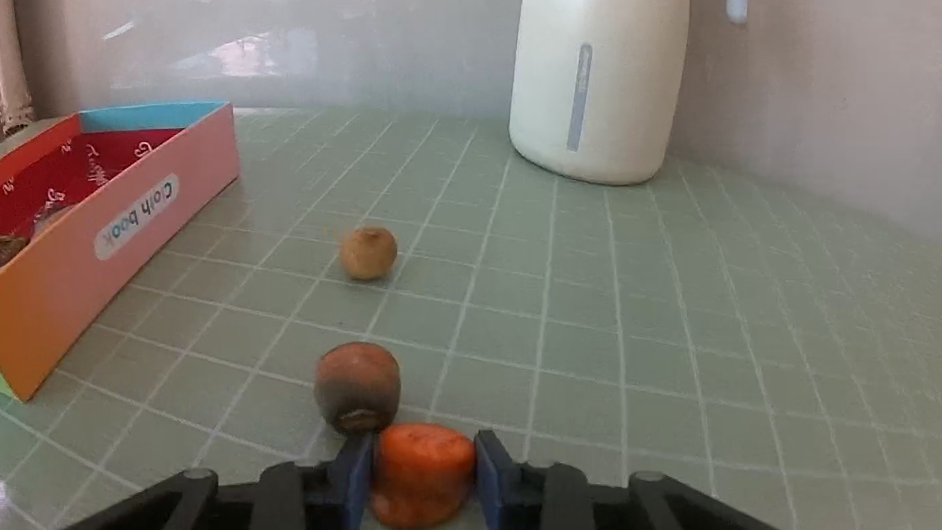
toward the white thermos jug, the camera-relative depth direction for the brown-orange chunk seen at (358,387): farther
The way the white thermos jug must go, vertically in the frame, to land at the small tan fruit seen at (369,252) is down.
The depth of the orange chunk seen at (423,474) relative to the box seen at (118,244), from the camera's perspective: closer.
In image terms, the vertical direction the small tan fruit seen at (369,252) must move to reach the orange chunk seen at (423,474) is down.
